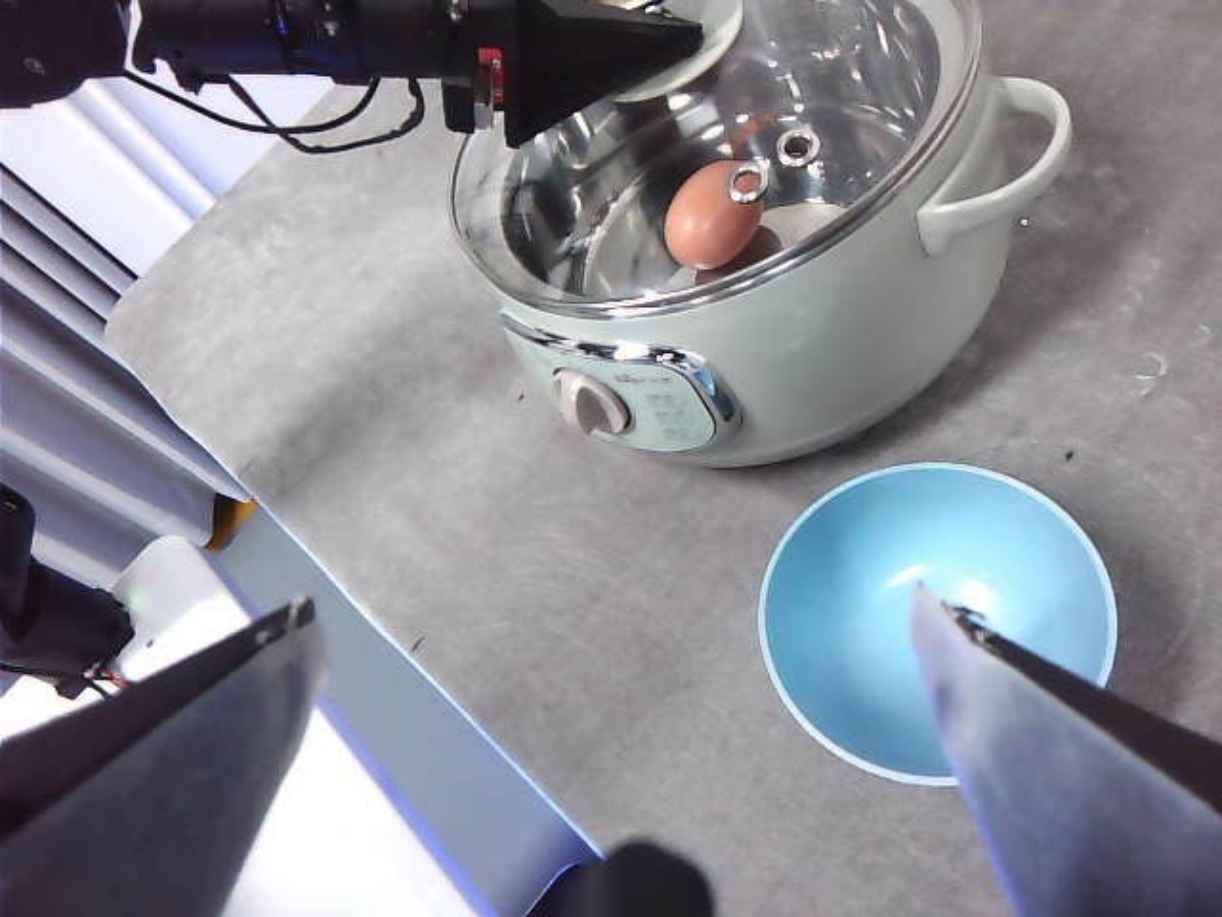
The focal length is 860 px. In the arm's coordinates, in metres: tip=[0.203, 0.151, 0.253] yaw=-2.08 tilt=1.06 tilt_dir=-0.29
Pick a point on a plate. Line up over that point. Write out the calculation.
Plate: at (841, 621)
Going straight down, the gripper lands at: (848, 907)
Gap right in the image ≈ 0.015 m
Gap up in the image ≈ 0.100 m
Image right, in the arm's axes = (cos(yaw), sin(yaw)) = (cos(-2.08), sin(-2.08)) = (-0.487, -0.873)
Image up, in the arm's axes = (-sin(yaw), cos(yaw)) = (0.873, -0.487)
Move = gap right × image right + gap up × image up = 0.015 × (-0.487, -0.873) + 0.100 × (0.873, -0.487) = (0.080, -0.062) m
New position = tip + move = (0.203, 0.151) + (0.080, -0.062) = (0.283, 0.089) m
Distance to move = √(0.080² + (-0.062)²) = 0.101 m
Lined up to begin with (within 0.02 m)? 0.101 ≥ 0.02, so no
